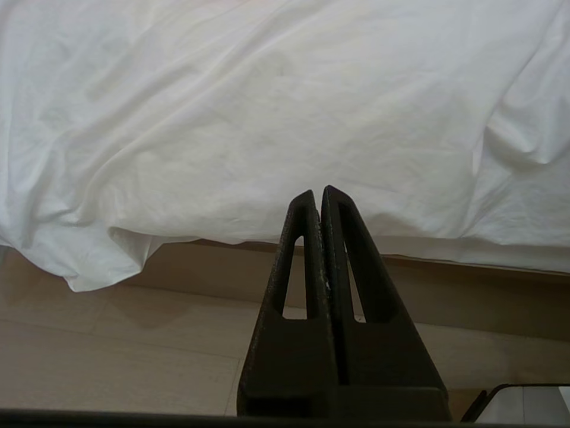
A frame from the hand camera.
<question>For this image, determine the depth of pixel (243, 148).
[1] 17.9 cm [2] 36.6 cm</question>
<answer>2</answer>
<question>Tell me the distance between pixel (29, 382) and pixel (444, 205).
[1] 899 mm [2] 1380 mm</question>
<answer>1</answer>
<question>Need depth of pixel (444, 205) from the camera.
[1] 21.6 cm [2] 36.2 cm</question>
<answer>2</answer>
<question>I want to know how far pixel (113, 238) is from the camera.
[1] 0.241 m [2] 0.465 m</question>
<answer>2</answer>
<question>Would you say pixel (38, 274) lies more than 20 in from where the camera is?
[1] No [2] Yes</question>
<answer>2</answer>
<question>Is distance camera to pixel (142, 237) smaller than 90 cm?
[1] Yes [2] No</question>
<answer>1</answer>
